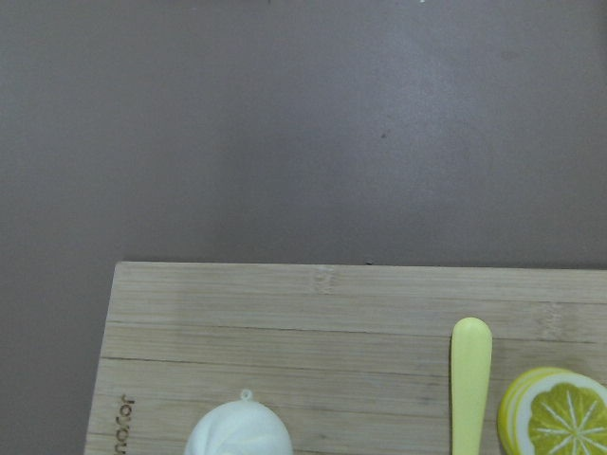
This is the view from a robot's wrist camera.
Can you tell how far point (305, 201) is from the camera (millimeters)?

314 millimeters

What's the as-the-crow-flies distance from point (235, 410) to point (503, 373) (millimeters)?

153 millimeters

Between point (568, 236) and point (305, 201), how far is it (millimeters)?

174 millimeters

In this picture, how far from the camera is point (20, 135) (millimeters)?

361 millimeters

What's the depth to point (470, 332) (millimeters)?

252 millimeters

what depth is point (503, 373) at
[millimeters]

251 millimeters

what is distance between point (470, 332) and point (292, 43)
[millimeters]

256 millimeters

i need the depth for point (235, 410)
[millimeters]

241 millimeters

